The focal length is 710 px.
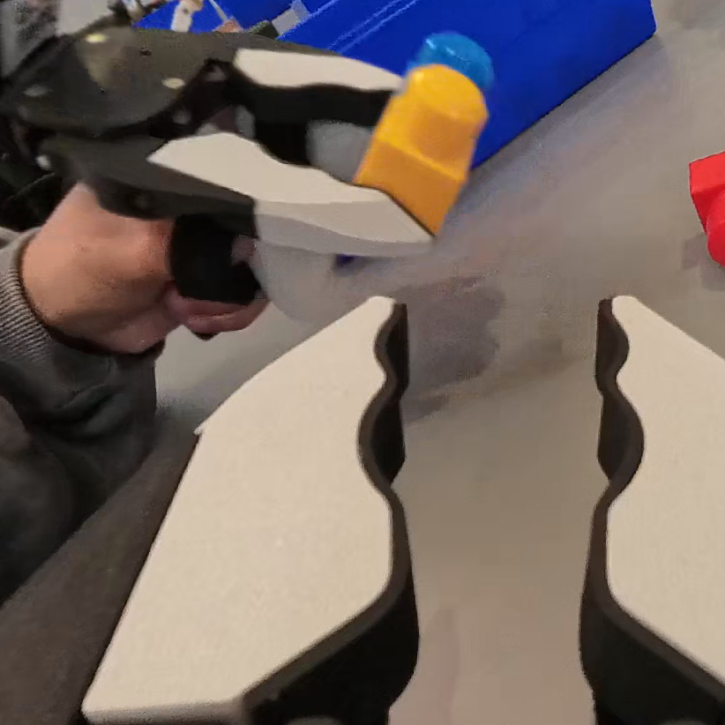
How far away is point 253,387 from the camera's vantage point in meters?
0.106

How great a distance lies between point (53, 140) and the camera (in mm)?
254

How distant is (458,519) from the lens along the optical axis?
23.4 cm

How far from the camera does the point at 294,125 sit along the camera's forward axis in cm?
30.1

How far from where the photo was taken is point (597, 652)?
71 millimetres

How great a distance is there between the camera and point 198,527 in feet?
0.276

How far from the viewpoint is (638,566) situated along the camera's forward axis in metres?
0.071

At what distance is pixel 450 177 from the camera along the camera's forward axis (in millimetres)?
231
